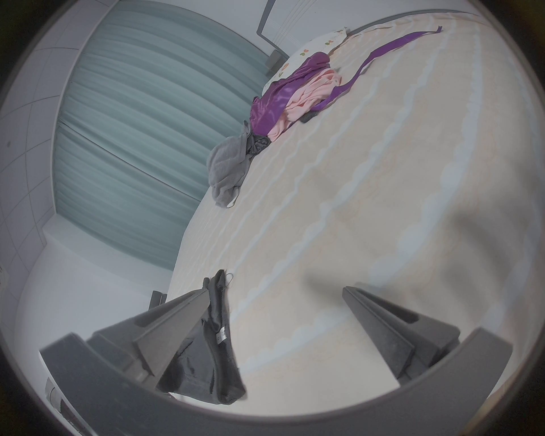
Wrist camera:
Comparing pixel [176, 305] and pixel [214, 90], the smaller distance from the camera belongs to pixel [176, 305].
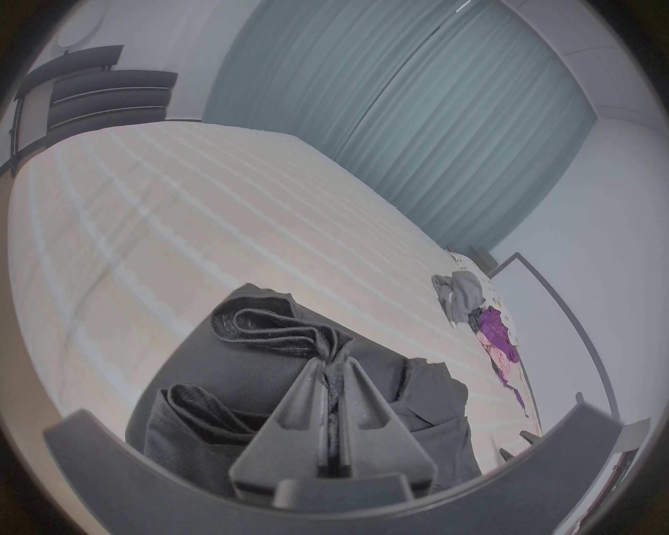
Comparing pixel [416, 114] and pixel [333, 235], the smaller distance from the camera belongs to pixel [333, 235].
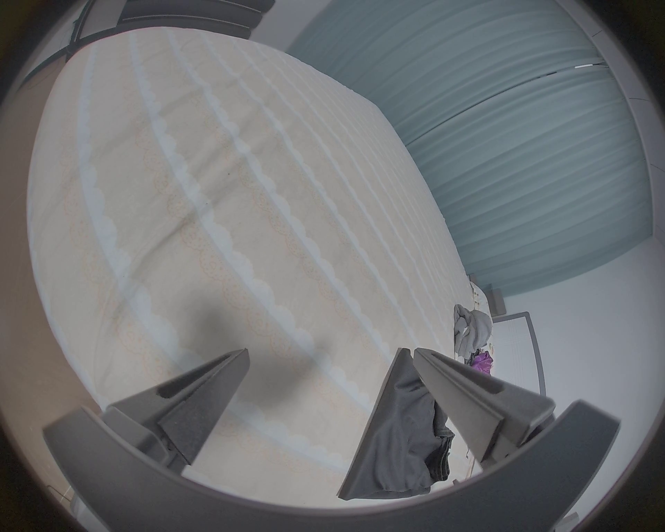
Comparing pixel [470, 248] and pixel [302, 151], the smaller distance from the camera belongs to pixel [302, 151].
